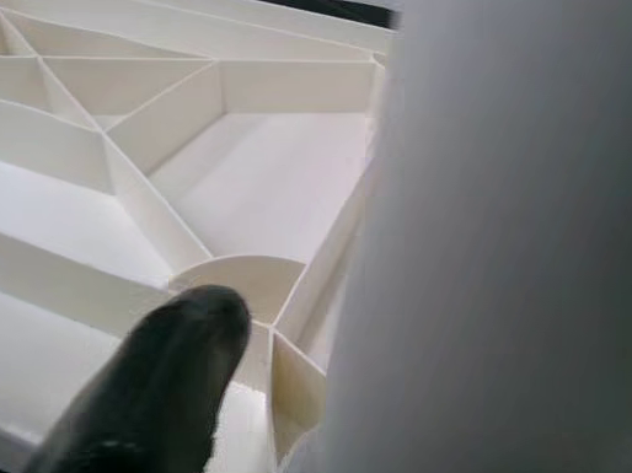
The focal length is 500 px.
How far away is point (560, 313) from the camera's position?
4.0 centimetres

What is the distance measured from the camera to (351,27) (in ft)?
0.84

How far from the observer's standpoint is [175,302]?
0.328ft

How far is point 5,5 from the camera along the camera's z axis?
0.32 metres

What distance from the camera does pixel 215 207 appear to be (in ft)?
0.63

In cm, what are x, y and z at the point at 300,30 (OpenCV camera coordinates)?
(-0.8, -11.0, 26.6)

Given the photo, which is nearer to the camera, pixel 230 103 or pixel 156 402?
pixel 156 402

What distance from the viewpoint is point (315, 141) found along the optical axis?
24.0 cm

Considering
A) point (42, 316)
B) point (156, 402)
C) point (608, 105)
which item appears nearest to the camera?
point (608, 105)

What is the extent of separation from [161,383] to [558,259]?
0.05 meters

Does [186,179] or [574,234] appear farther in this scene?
[186,179]

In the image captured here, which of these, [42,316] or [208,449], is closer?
[208,449]

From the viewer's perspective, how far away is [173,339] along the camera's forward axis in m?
0.07

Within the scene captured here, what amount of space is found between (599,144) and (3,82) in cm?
24.1

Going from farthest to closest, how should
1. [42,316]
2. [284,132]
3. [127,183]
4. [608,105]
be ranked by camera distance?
[284,132]
[127,183]
[42,316]
[608,105]

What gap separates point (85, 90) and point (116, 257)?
0.10 metres

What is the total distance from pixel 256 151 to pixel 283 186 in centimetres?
2.8

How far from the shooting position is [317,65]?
0.836 feet

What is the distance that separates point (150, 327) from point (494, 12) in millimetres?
68

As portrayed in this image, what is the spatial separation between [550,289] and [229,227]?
15.3 centimetres

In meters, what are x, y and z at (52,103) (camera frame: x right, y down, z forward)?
(-0.116, -0.058, 0.220)

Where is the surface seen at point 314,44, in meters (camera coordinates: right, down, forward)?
(-0.001, -0.102, 0.264)

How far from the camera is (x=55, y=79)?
213 millimetres
